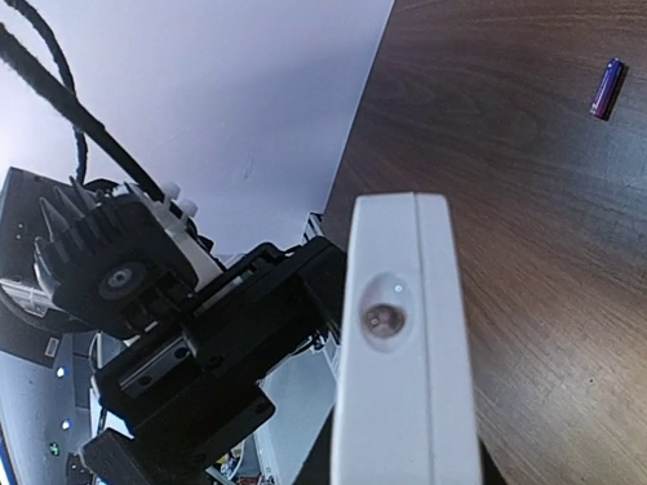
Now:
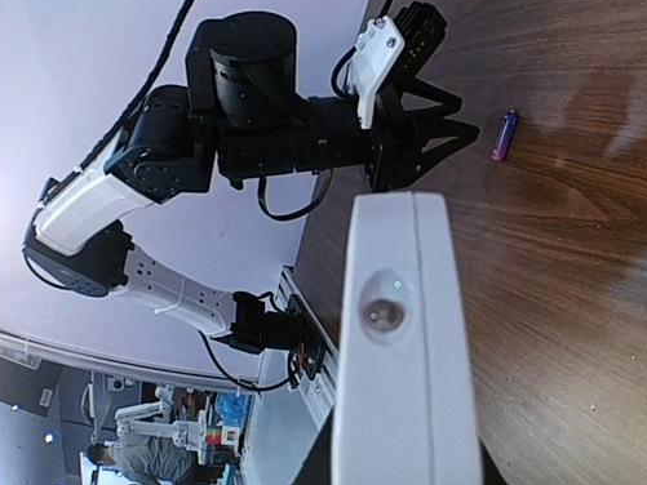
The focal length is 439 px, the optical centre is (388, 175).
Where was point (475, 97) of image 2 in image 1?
[565, 39]
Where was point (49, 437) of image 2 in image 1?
[61, 372]
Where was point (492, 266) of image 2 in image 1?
[583, 243]
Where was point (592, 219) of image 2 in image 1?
out of view
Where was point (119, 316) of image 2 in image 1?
hidden
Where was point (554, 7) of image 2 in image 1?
out of view
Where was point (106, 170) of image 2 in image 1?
moved
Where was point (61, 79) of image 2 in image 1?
[73, 5]
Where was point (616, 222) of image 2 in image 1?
out of view
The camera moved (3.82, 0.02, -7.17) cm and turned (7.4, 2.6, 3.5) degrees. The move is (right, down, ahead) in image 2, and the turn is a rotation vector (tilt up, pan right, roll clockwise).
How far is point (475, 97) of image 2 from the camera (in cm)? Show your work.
In image 1: (565, 39)
Lens distortion: too large to triangulate
Estimated depth ≈ 42.2 cm
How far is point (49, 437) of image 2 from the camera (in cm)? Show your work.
In image 1: (61, 372)
Lens distortion: too large to triangulate
Estimated depth ≈ 375.2 cm
